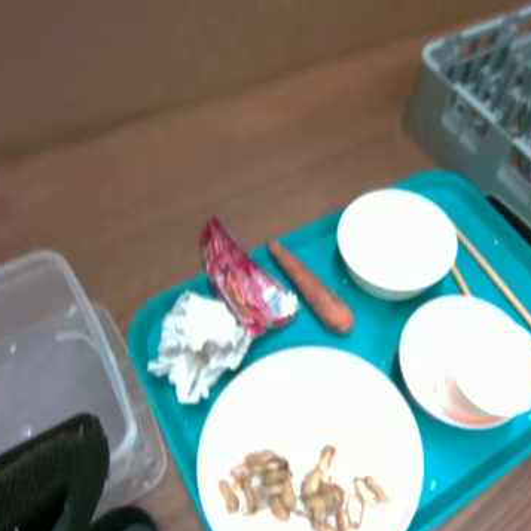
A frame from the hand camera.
Need to know: does aligning with the plate at 313,399 require a leftward move of the jaws? (Y/N)

Y

Is the plate at 313,399 still farther away than 10 centimeters along the line the tool tip is pointing? (Y/N)

Y

